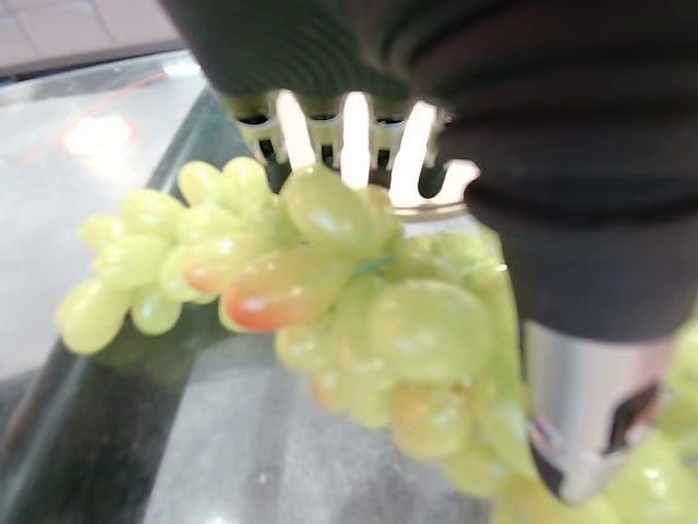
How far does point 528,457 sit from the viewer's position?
0.300 ft

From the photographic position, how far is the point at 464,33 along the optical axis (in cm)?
4.8

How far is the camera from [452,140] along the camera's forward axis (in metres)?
0.063

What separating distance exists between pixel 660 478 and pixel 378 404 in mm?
77

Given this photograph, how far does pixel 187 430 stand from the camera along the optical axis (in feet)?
0.452

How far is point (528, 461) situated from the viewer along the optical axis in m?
0.092

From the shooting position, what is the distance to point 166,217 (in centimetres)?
15.4

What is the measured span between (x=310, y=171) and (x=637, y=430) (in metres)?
0.103

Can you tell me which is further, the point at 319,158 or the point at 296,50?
the point at 319,158

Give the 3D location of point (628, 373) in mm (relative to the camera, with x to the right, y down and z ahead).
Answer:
(49, 16, 62)

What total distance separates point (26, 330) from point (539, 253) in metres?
0.243

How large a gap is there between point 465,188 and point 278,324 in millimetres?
67

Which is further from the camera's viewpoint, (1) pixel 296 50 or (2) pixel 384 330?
(2) pixel 384 330

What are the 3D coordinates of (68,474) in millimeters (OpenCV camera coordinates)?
(-112, 74, 131)

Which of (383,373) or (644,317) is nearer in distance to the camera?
(644,317)

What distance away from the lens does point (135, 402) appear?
14.5 centimetres

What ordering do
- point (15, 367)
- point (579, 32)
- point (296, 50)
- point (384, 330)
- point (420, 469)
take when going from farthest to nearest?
point (15, 367) → point (420, 469) → point (384, 330) → point (296, 50) → point (579, 32)

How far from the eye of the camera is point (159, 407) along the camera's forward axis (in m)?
0.144

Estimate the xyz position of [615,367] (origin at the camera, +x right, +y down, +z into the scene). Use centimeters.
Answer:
(4.6, 1.5, 6.1)

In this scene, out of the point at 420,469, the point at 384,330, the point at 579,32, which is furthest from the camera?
the point at 420,469

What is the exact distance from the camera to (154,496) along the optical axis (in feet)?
0.415

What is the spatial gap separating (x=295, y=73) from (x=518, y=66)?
0.045 metres

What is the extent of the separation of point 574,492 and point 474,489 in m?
0.030
